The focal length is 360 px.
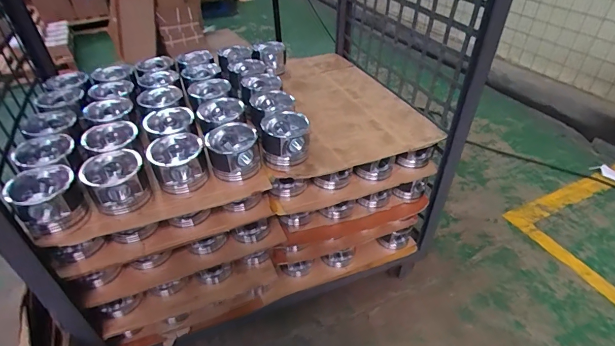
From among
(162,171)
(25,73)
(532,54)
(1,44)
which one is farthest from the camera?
(532,54)

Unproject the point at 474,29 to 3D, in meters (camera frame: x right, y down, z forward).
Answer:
(0.372, -0.318, 0.801)

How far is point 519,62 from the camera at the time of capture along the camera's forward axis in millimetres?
2486

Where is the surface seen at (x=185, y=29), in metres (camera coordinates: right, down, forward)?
(-0.890, -1.047, 2.617)

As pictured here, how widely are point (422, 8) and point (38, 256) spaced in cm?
104.3

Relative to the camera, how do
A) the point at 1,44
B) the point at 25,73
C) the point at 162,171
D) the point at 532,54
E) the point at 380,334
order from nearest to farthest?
the point at 162,171 < the point at 1,44 < the point at 25,73 < the point at 380,334 < the point at 532,54

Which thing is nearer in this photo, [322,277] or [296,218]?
[296,218]

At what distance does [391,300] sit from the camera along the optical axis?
1.264 metres

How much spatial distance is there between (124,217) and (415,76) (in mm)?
850

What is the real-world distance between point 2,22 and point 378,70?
1041 millimetres

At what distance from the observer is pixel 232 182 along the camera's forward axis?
804 mm

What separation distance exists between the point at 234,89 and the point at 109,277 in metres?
0.585

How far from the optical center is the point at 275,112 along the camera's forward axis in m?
0.860

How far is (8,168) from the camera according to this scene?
705 millimetres

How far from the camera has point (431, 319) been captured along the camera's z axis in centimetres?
119.4

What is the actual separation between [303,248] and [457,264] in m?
0.696

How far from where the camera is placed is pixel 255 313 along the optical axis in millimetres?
1148

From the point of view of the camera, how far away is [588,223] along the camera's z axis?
1.486m

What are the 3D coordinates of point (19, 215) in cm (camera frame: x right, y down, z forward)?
(-51.6, 7.6, 63.5)

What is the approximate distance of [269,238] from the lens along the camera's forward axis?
3.117 feet

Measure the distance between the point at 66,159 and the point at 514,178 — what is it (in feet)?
5.931

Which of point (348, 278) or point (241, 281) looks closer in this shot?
point (241, 281)
